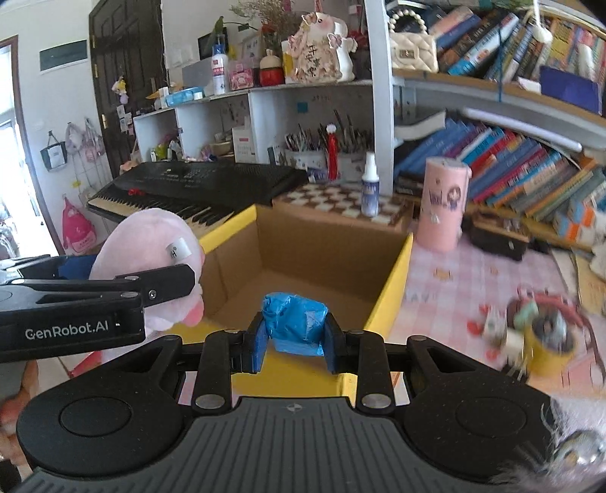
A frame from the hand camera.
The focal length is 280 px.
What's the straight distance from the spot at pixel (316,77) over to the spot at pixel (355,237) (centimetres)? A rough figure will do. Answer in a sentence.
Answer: The straight-line distance between the spot at pixel (316,77) and the spot at pixel (355,237) is 42 centimeters.
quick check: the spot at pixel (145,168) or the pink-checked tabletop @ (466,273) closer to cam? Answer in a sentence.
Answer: Of the spot at pixel (145,168) and the pink-checked tabletop @ (466,273), the lower depth value goes to the pink-checked tabletop @ (466,273).
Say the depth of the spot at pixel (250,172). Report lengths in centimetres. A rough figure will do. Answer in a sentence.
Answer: From the lens, the spot at pixel (250,172) is about 77 centimeters away.
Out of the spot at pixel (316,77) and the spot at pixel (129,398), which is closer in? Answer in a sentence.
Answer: Between the spot at pixel (316,77) and the spot at pixel (129,398), the one more in the foreground is the spot at pixel (129,398).
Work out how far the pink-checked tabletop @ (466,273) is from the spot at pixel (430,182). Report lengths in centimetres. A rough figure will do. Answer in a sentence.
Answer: The actual distance between the pink-checked tabletop @ (466,273) and the spot at pixel (430,182) is close to 17 centimeters.
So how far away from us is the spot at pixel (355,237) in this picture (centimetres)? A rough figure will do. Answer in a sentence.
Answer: Seen from the camera, the spot at pixel (355,237) lies at a depth of 35 centimeters.
